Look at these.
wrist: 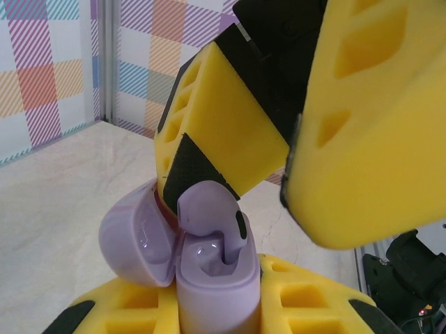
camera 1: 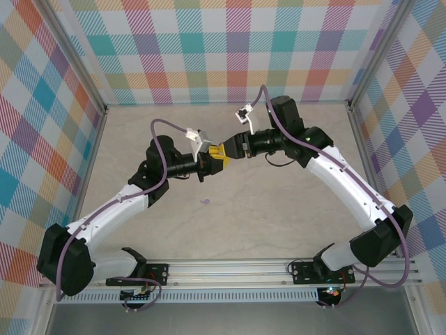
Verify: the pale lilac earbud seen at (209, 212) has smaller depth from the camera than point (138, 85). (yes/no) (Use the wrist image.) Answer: Yes.
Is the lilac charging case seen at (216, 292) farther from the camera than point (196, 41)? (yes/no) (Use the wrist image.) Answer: No.
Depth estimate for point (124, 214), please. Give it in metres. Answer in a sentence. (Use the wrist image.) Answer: It's about 0.061 meters away.
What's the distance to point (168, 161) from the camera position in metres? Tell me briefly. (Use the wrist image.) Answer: Maybe 0.084 meters.
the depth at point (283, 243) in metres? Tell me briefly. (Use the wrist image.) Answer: 0.525 meters.
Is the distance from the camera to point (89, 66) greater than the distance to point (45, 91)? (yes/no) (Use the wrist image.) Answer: Yes.
